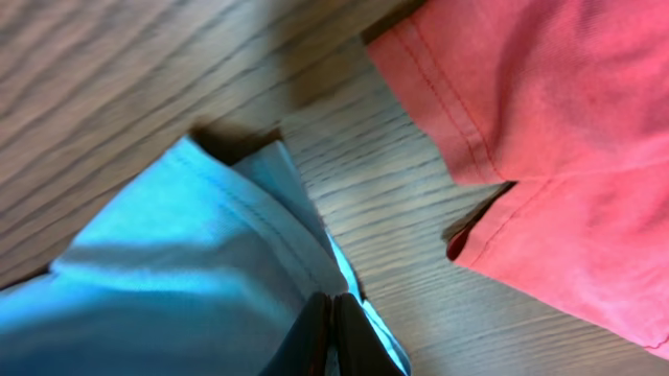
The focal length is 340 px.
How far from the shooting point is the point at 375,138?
0.15 metres

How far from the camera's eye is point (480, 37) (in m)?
0.12

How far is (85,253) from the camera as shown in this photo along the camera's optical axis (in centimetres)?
18.4

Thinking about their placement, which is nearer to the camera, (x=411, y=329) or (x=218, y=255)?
(x=218, y=255)

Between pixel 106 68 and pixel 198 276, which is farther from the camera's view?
pixel 198 276

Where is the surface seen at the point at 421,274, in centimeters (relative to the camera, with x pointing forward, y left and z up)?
(20.0, -5.3, -5.2)

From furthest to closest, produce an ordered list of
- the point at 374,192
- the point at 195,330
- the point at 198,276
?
the point at 195,330 > the point at 198,276 > the point at 374,192

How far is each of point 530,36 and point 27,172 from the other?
0.22 m

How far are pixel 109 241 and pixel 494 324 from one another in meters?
0.25

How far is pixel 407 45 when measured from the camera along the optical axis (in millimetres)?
115

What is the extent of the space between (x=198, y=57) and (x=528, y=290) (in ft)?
0.71

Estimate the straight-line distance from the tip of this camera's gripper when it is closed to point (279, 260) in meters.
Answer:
0.08

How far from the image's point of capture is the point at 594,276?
0.630 ft

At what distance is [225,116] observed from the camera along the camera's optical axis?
0.14 metres

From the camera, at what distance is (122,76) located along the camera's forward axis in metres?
0.13

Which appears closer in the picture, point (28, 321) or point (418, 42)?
point (418, 42)

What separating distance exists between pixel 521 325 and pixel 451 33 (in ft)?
0.69

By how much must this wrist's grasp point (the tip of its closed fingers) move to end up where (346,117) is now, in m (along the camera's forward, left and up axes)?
(0.045, -0.006, 0.063)

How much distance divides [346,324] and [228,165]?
0.338 feet

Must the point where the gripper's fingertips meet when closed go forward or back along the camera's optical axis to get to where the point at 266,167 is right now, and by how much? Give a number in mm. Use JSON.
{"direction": "forward", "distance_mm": 57}

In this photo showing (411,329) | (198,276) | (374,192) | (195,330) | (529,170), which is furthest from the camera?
(411,329)

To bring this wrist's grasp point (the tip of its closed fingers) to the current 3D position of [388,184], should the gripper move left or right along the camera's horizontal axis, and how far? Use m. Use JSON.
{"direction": "right", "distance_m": 0.027}

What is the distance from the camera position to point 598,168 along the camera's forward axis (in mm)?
137

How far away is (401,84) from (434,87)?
0.039 ft

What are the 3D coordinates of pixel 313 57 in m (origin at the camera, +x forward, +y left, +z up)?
(0.125, 0.007, 0.048)

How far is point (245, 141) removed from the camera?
14.6cm

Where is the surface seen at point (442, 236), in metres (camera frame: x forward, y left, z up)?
(0.181, -0.060, -0.027)
